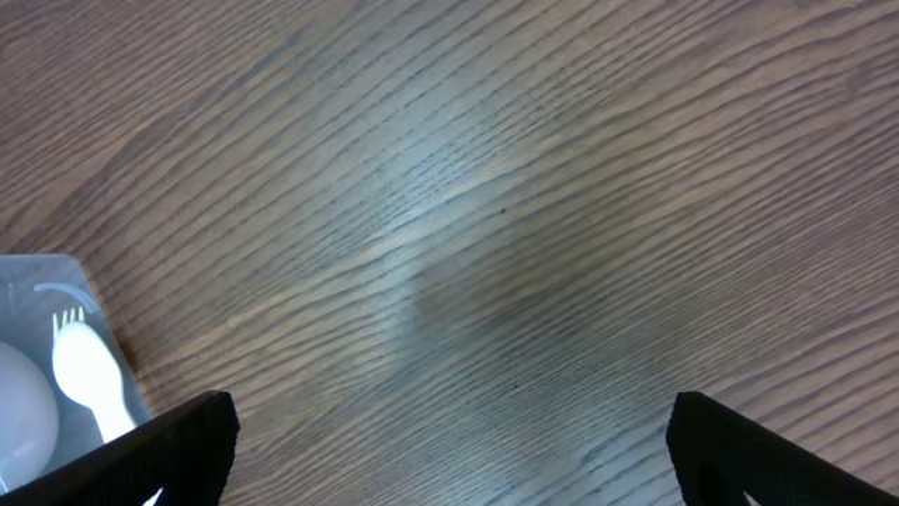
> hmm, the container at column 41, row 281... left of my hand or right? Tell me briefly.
Looks like left.
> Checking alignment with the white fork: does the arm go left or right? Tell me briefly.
Left, judging by the image.
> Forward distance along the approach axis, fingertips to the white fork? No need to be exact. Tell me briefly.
13 cm in the pointing direction.
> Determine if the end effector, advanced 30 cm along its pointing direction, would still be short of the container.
No.
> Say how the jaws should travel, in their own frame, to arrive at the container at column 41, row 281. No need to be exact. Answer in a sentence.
It's 24 cm left, 6 cm down and 16 cm forward in the gripper's frame.
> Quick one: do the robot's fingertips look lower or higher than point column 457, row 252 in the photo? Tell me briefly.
In the photo, the robot's fingertips appear lower than point column 457, row 252.
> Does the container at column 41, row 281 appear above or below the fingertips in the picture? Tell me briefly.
The container at column 41, row 281 appears above the fingertips in the picture.
